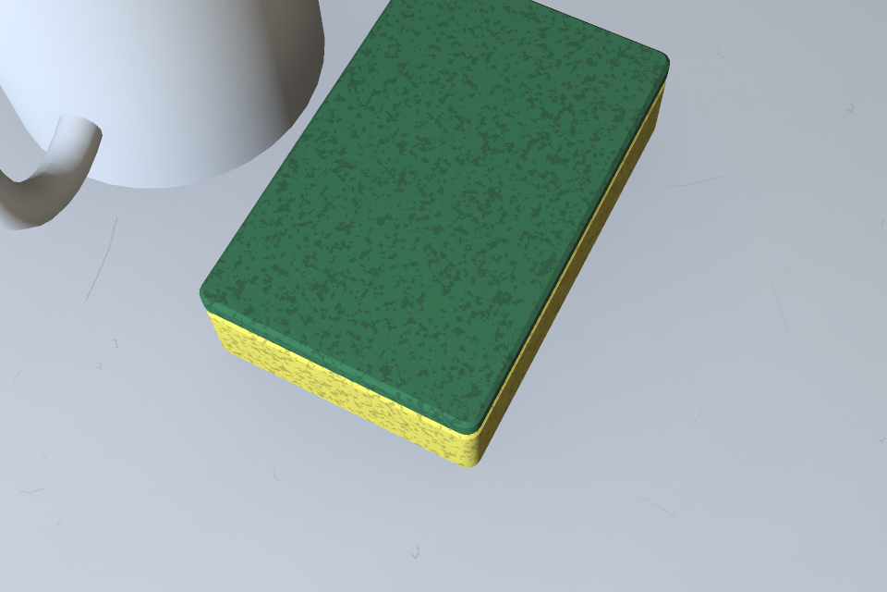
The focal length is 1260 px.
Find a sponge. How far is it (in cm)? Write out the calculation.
Position in the image: (438, 214)
Endpoints: (306, 128), (579, 272)
Size in pixels = sqrt((579 - 306)^2 + (272 - 128)^2) = 309 px
Physical size ≈ 6.8 cm
Distance = focal length * physical size / size in pixels = 1260 * 6.8 / 309 = 27.7 cm
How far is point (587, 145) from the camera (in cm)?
27.4
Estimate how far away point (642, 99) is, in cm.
27.9
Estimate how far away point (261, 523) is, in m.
0.269
